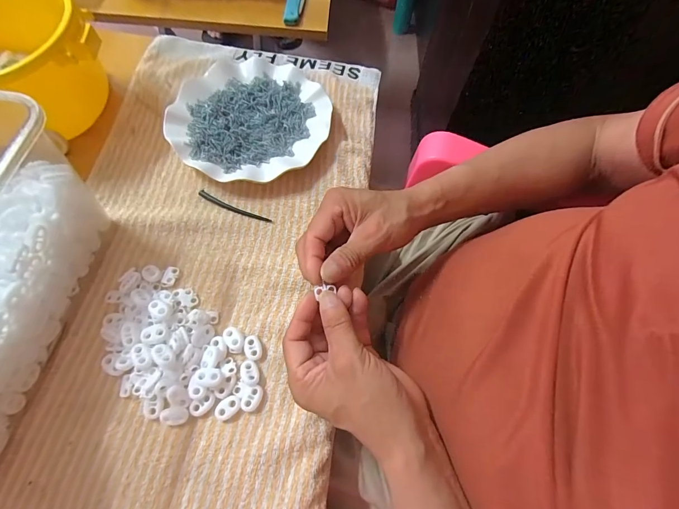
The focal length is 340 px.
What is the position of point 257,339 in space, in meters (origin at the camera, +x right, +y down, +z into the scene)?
(-0.076, 0.078, 0.313)

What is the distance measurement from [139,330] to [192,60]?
0.36 metres

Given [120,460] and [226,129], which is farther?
[226,129]

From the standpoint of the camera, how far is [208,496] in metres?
0.27

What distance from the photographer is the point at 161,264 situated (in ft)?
1.12

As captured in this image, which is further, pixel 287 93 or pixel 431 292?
pixel 287 93

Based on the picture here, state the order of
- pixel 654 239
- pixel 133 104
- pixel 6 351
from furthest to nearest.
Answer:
pixel 133 104 → pixel 6 351 → pixel 654 239

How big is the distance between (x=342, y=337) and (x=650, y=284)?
0.628 ft

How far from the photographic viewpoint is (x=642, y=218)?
0.739 ft

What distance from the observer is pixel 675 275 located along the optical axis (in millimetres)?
188

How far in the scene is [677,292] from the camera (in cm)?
18.3

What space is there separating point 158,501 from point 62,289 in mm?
191

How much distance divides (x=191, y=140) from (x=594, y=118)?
1.448 feet

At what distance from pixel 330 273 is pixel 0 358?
0.25 meters

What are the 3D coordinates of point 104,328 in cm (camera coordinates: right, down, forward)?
(-21.5, 6.8, 31.0)

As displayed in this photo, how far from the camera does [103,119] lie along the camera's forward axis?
456mm

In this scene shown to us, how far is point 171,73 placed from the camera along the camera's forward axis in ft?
1.46

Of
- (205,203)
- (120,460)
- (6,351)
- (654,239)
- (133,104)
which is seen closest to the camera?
(654,239)

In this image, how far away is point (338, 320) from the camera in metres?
0.26

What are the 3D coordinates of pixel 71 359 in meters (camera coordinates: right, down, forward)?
(-0.239, 0.094, 0.302)

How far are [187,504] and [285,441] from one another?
0.283ft

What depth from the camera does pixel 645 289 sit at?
19.8cm

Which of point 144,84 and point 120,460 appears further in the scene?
point 144,84
